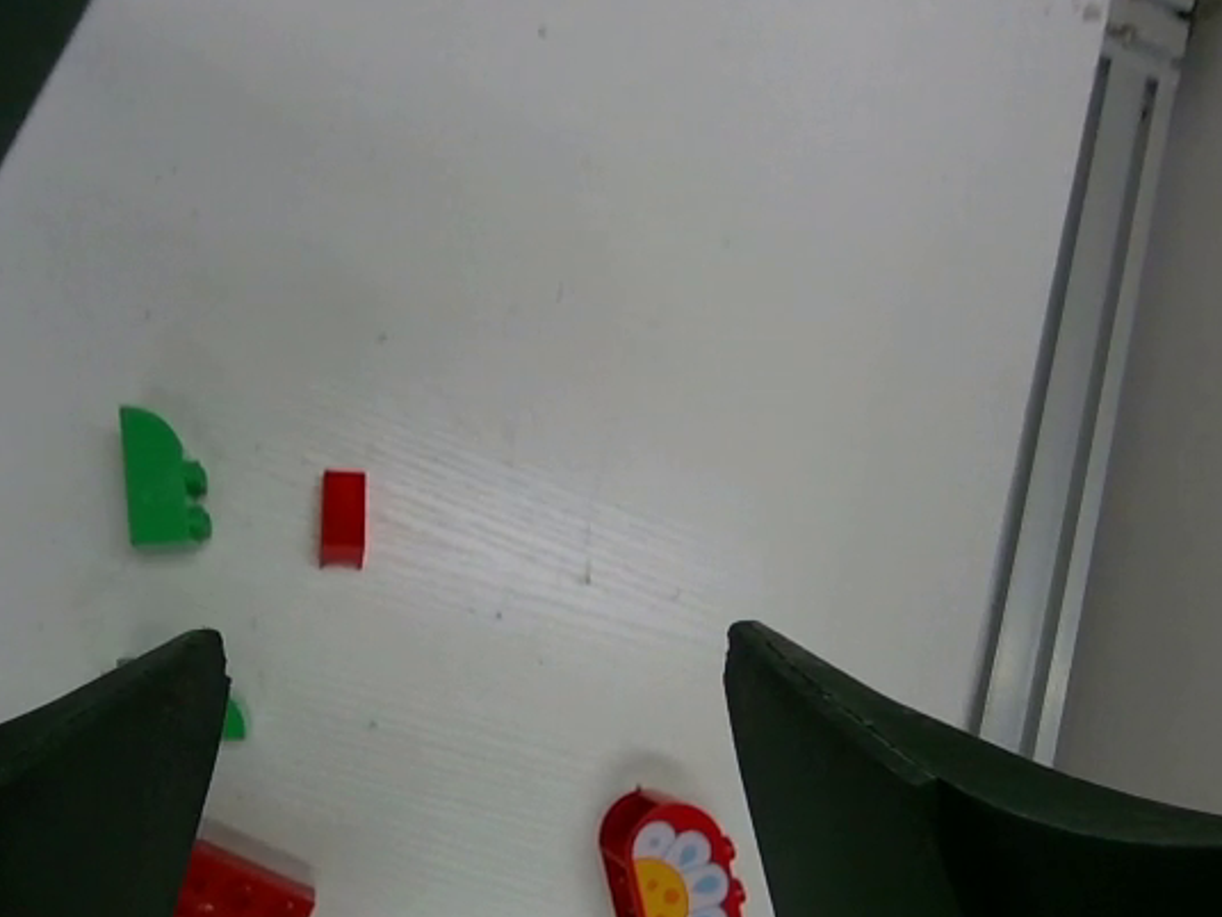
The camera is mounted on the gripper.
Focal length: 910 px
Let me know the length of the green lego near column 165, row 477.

about 43 mm

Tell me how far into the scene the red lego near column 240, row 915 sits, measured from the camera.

about 297 mm

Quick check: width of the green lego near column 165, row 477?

about 25 mm

